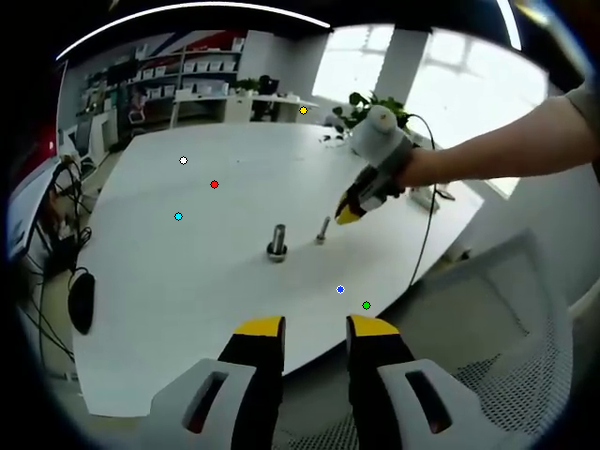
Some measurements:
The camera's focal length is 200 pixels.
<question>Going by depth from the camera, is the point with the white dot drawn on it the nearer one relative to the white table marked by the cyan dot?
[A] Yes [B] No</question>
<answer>[B] No</answer>
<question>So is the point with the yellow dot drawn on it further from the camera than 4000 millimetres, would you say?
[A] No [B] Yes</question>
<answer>[A] No</answer>
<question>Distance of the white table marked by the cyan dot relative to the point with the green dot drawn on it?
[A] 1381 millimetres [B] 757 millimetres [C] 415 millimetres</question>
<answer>[C] 415 millimetres</answer>
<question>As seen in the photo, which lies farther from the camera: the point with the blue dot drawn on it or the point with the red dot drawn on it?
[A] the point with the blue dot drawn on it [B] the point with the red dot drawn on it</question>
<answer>[B] the point with the red dot drawn on it</answer>
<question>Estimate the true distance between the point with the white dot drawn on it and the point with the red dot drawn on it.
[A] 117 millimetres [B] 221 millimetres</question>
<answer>[B] 221 millimetres</answer>
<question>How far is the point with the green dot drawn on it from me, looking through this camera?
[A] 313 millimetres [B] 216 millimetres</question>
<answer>[A] 313 millimetres</answer>
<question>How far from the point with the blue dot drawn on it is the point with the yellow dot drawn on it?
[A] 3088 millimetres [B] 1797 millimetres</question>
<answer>[A] 3088 millimetres</answer>
